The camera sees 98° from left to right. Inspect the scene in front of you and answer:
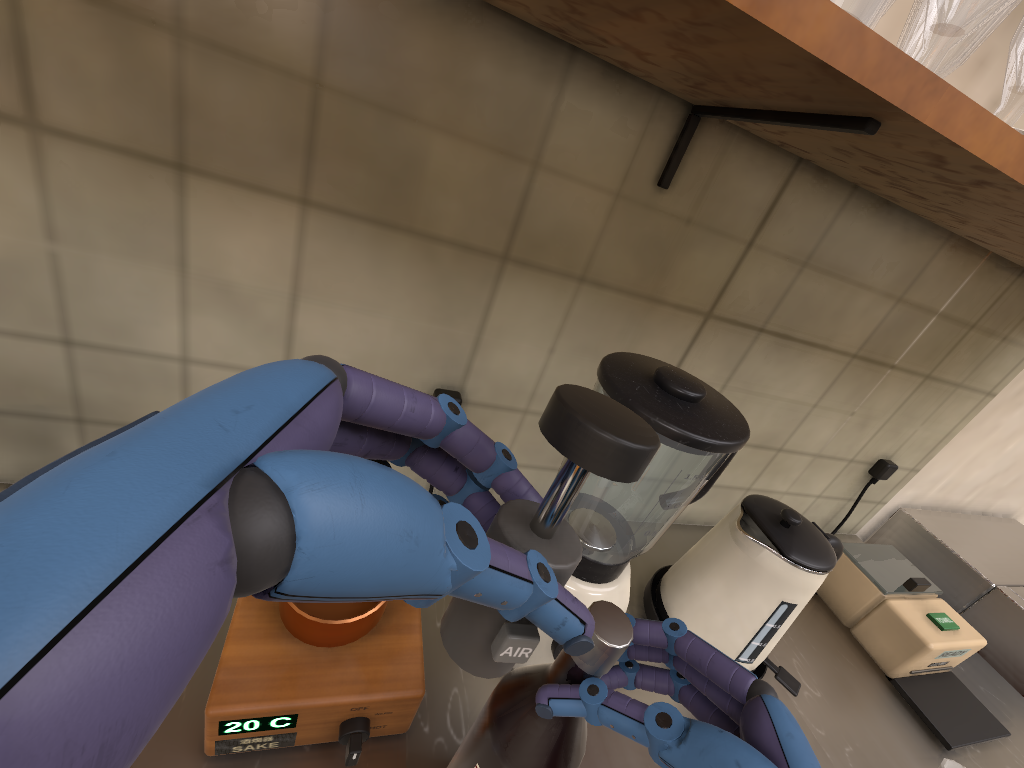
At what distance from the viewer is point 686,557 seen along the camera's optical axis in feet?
2.102

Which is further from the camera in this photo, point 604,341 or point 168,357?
point 604,341

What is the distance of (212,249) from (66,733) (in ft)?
1.576

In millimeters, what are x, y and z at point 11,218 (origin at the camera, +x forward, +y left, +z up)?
(383, 428, 141)

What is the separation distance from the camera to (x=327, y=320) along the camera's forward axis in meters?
0.492

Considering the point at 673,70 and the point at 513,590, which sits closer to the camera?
the point at 513,590

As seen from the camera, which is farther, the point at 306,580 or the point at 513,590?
the point at 513,590

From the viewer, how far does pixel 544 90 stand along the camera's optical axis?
419 millimetres

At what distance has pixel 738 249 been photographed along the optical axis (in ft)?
1.833

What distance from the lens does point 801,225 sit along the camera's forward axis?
0.560 meters

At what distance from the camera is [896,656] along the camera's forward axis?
68.6 centimetres

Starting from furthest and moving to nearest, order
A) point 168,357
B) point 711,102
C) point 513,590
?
point 168,357, point 711,102, point 513,590

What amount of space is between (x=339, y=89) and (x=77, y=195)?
242 mm

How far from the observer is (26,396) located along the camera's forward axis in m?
0.466

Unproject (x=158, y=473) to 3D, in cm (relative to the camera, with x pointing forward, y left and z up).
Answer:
(6.8, 5.3, -1.3)

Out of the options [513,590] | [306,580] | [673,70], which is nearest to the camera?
[306,580]

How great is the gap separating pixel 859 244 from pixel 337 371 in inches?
28.17

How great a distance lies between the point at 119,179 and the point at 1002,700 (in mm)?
1400

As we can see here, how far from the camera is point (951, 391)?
2.702 feet

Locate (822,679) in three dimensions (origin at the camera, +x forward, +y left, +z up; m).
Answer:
(0.661, -0.458, -0.436)

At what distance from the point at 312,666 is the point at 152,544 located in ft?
1.347

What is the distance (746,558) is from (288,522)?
0.599 m

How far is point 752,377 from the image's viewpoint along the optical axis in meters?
0.688
